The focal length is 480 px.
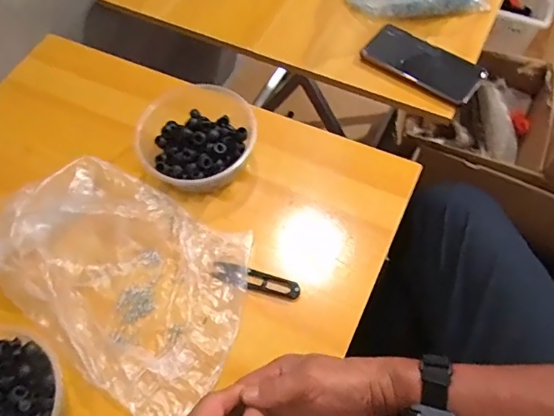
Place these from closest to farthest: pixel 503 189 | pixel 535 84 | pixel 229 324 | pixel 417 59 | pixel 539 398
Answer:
pixel 539 398 < pixel 229 324 < pixel 417 59 < pixel 503 189 < pixel 535 84

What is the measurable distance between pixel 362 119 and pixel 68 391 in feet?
3.337

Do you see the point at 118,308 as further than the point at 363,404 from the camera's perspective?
Yes

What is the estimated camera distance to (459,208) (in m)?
0.594

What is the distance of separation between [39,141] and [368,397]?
0.522m

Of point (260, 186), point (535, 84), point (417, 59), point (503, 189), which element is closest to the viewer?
point (260, 186)

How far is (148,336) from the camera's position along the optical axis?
1.653ft

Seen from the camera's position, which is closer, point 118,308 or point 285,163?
point 118,308

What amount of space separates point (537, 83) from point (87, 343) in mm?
996

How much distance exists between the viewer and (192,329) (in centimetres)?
50.5

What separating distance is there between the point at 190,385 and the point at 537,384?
12.22 inches

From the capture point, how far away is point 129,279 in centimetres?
53.1

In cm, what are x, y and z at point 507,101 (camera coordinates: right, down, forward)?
(50.0, -22.9, 103.0)

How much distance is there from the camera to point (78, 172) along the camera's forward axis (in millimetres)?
564

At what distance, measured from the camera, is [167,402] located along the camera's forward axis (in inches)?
18.36

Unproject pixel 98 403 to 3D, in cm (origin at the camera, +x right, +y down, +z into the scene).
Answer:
(-17.7, 19.4, 47.1)

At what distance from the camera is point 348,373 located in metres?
0.405

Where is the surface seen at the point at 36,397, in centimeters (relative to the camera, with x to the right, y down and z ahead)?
(-22.4, 17.7, 44.4)

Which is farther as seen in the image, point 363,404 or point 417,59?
point 417,59

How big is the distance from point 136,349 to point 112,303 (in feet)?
0.211

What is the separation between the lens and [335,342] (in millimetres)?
508

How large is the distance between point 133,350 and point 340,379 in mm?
214

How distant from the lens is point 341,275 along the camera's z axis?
1.756 feet
